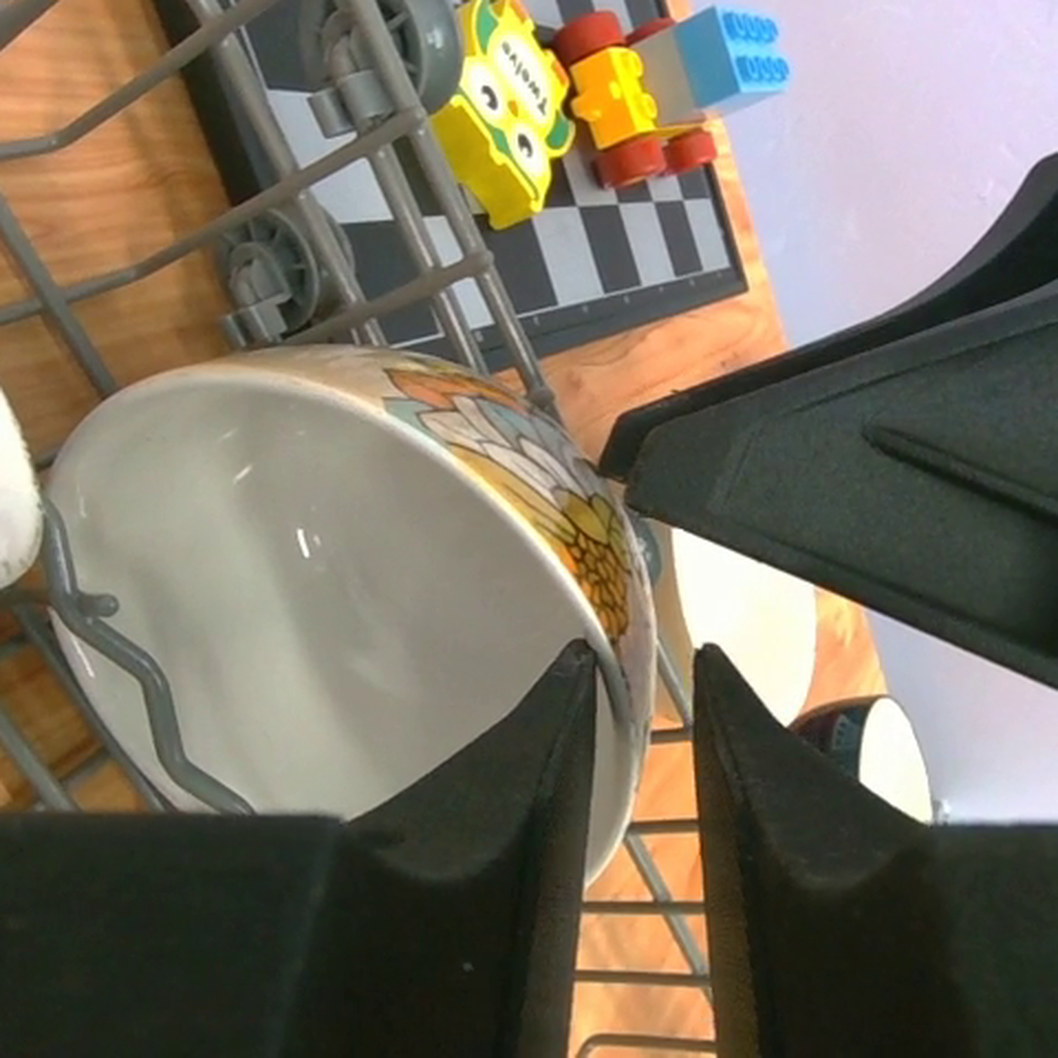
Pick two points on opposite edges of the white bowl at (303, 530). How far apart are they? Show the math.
Physical size ~ 9.9 cm
Opposite edges: (69, 534), (652, 641)
Size in pixels = sqrt((652 - 69)**2 + (641 - 534)**2) = 593 px
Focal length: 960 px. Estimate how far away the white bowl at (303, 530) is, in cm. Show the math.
Distance from the camera = focal length * physical size / size in pixels = 960 * 9.9 / 593 = 16.0 cm
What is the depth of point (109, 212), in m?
0.220
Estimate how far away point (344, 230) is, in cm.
25.8
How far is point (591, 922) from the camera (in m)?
0.330
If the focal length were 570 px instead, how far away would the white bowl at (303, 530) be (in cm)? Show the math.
Distance from the camera = focal length * physical size / size in pixels = 570 * 9.9 / 593 = 9.5 cm
